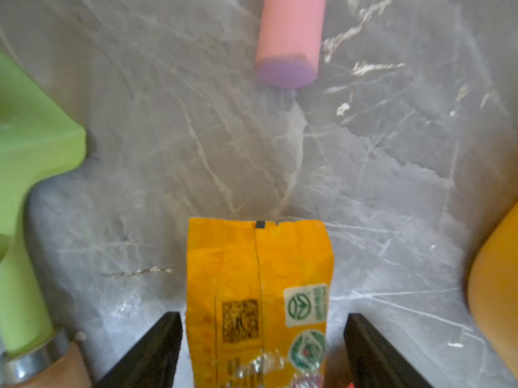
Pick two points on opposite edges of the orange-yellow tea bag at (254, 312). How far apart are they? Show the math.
True size ≈ 5.2 cm
Opposite edges: (186, 312), (327, 314)
Size in pixels = sqrt((327 - 186)^2 + (314 - 312)^2) = 141 px
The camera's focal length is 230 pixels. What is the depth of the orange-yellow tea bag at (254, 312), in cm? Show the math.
Distance from the camera = focal length * true size / size in pixels = 230 * 5.2 / 141 = 8.5 cm
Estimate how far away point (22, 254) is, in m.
0.087
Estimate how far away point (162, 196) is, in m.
0.103
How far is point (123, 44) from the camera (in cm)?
9.3
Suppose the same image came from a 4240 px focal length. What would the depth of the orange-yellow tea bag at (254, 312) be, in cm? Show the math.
Distance from the camera = focal length * true size / size in pixels = 4240 * 5.2 / 141 = 156.4 cm
